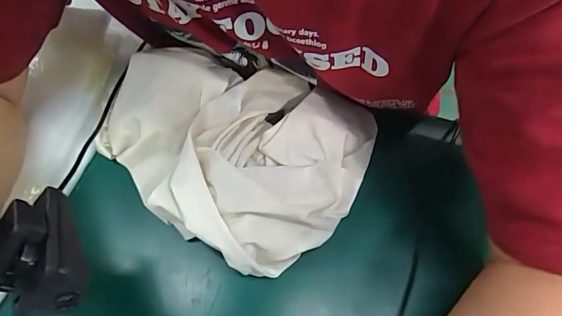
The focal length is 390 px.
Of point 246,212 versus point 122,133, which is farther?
point 122,133

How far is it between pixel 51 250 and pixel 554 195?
0.26 m

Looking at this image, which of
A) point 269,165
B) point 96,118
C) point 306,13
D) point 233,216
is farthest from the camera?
point 96,118

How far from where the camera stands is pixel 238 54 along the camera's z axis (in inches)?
13.22

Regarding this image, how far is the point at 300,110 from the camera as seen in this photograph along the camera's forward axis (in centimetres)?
32.9

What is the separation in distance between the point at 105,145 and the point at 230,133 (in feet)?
0.38

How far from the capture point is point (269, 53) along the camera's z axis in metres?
0.31

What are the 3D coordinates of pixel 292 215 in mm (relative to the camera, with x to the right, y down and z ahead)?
(8, 43, 291)

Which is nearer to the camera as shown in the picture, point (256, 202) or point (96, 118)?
point (256, 202)

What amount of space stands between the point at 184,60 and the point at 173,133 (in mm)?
65

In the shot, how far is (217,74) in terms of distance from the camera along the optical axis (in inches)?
13.69

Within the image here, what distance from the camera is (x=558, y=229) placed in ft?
0.67

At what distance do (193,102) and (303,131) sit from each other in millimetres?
98

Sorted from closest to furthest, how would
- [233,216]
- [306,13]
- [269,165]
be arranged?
[306,13] → [233,216] → [269,165]

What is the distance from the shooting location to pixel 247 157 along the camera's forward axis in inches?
12.14

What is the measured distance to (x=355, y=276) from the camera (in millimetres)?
336

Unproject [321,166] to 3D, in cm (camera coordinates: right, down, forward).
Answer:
(3.2, 0.7, 31.2)

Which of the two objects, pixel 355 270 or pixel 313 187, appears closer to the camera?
pixel 313 187

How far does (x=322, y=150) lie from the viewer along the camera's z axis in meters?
0.32

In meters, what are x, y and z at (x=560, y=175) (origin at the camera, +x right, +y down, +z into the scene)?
(0.143, 0.009, 0.201)

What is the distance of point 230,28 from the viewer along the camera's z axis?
0.944 ft

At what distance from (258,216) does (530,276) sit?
181mm

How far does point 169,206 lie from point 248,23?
149 mm
